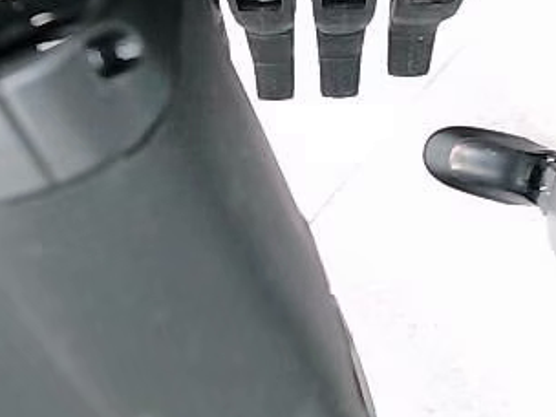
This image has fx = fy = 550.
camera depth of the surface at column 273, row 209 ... 7.6 cm
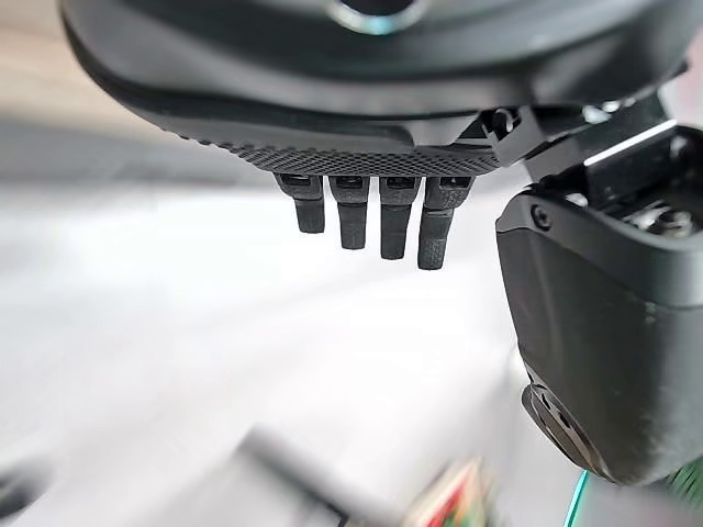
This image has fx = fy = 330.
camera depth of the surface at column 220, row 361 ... 67.4 cm
